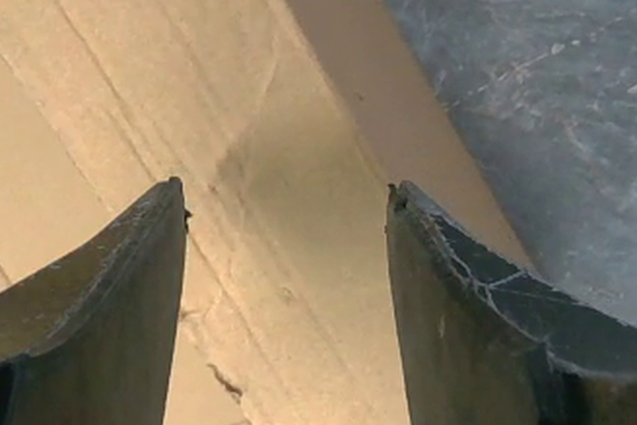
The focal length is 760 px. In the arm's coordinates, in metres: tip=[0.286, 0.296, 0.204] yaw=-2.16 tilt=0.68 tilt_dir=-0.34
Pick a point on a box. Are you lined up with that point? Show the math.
Box: pixel (131, 4)
Spot straight below the gripper: (296, 180)
Error right in the image ≈ -0.034 m
Error up in the image ≈ 0.038 m
Image right, in the arm's axes = (cos(yaw), sin(yaw)) = (cos(-2.16), sin(-2.16)) = (-0.556, -0.831)
Image up, in the arm's axes = (-sin(yaw), cos(yaw)) = (0.831, -0.556)
Move = error right × image right + error up × image up = -0.034 × (-0.556, -0.831) + 0.038 × (0.831, -0.556) = (0.050, 0.007) m
Goal = tip + move = (0.286, 0.296) + (0.050, 0.007) = (0.336, 0.303) m
Length of the move = √(0.050² + 0.007²) = 0.050 m
Lined up (within 0.02 m)? 0.050 ≥ 0.02, so no
